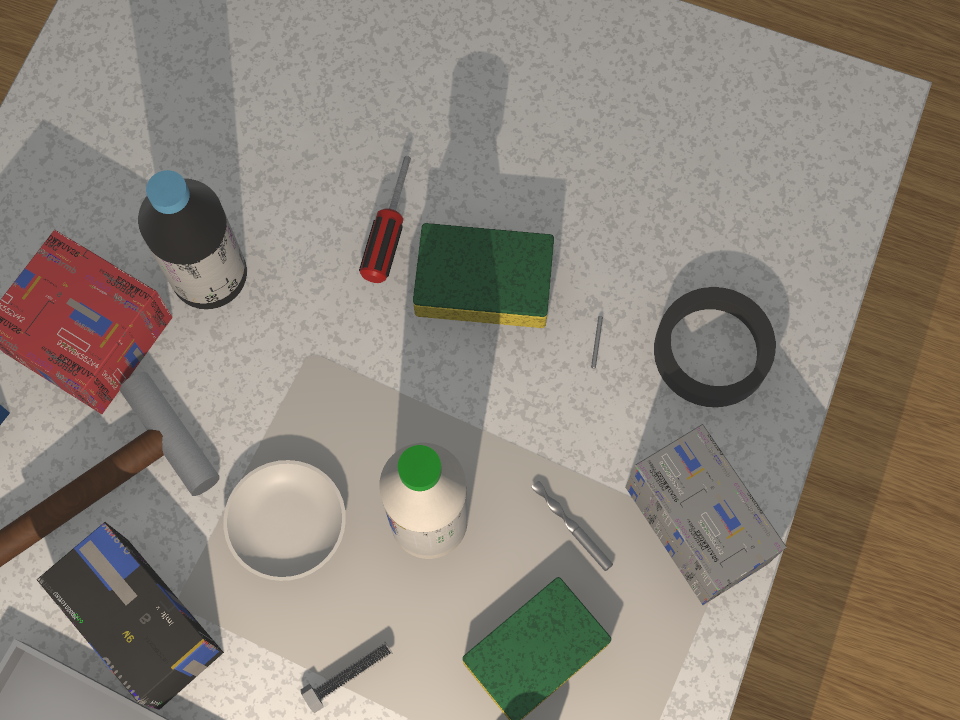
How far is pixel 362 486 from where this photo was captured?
1.17m

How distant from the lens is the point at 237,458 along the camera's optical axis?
1.18 meters

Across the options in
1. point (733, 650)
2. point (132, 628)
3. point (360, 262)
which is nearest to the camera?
point (132, 628)

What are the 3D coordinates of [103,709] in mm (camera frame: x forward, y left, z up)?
(1114, 295, -274)

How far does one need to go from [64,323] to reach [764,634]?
3.476 ft

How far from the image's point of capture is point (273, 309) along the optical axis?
1219 mm

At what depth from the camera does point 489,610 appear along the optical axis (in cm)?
113.9

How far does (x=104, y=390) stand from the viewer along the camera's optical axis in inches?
45.95

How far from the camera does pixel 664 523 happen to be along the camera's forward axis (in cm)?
110.9

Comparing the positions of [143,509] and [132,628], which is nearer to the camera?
[132,628]

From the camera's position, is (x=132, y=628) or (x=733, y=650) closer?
(x=132, y=628)

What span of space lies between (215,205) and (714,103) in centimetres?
46.3

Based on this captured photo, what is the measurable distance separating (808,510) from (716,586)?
0.86 metres

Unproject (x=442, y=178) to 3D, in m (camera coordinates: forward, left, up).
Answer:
(1.256, 0.033, 0.160)

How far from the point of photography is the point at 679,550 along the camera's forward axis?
3.646ft

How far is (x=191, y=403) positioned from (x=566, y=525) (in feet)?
1.08

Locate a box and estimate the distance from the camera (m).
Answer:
(79, 321), 1.146 m

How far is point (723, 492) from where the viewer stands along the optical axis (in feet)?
3.57
